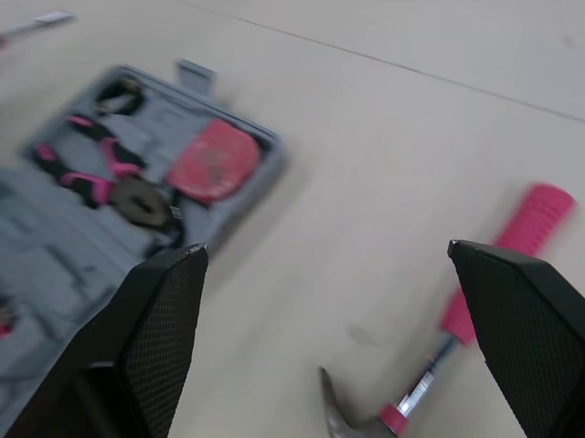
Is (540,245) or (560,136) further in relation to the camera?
(560,136)

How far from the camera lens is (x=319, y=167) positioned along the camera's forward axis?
242 mm

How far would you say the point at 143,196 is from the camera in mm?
243

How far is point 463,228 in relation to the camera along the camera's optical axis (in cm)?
20.4

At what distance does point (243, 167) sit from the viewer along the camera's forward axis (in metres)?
0.228

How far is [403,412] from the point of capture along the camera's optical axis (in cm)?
16.2

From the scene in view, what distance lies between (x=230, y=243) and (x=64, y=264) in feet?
0.356

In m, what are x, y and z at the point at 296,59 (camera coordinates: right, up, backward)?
(0.001, 0.135, -0.307)

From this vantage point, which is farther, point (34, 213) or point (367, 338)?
point (34, 213)

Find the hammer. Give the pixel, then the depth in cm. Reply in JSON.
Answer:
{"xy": [535, 228], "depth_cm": 18.8}

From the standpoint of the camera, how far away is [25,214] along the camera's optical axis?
0.258 metres

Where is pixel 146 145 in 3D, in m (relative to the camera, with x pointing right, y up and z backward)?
(-0.112, 0.055, -0.271)

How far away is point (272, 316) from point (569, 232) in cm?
16.5

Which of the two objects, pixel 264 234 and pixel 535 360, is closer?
pixel 535 360

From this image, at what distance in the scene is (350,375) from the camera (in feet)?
0.583

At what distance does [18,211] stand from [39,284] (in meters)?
0.073

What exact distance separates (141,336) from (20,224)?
0.260 m

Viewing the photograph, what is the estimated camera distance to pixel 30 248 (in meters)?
0.242
